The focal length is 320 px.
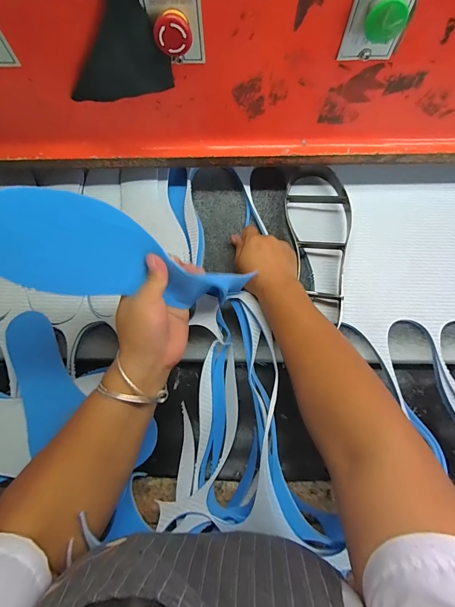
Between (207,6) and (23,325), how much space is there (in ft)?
1.47

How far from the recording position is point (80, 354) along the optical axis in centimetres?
45.9

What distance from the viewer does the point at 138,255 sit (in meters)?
0.32

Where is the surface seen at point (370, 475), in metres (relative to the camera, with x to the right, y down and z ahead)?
(0.109, 0.128, 0.261)

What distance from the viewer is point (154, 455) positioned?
0.44 metres

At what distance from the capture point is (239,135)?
17.29 inches

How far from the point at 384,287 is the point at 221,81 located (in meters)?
0.36

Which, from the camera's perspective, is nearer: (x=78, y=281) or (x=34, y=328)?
(x=78, y=281)

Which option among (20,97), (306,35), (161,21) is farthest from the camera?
(20,97)

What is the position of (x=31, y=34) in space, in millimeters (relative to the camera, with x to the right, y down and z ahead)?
(-213, -292, 313)

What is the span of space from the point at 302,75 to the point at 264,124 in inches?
3.17

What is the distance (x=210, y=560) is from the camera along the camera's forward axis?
25.2 centimetres

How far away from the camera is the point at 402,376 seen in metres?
0.47

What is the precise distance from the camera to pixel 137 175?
1.682 ft

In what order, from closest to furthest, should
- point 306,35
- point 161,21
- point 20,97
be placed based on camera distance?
point 161,21 < point 306,35 < point 20,97

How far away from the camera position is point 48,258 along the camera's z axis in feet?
0.92

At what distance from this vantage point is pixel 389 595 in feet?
0.66

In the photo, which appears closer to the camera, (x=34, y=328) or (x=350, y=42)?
(x=350, y=42)

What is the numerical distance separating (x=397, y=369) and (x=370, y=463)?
0.25 meters

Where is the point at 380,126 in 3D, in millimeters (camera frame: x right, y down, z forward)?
(216, -253, 427)

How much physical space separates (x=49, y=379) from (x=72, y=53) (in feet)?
1.33

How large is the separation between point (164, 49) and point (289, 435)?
1.586ft

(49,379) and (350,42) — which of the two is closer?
(350,42)
